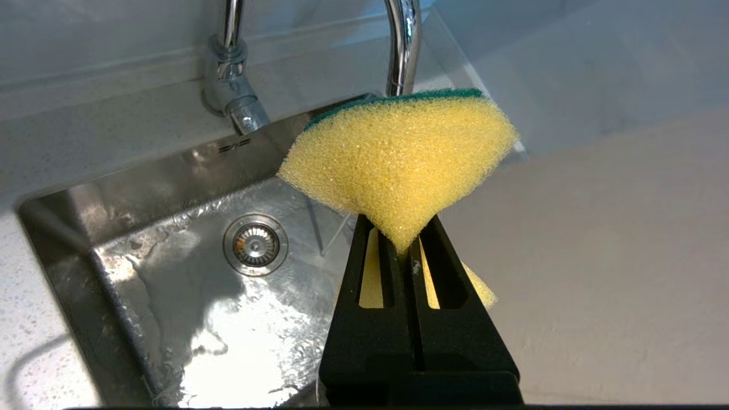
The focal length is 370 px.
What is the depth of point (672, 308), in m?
0.513
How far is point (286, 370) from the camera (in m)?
0.604
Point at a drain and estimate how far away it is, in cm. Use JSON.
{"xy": [257, 241], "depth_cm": 65.0}
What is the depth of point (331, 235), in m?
0.710
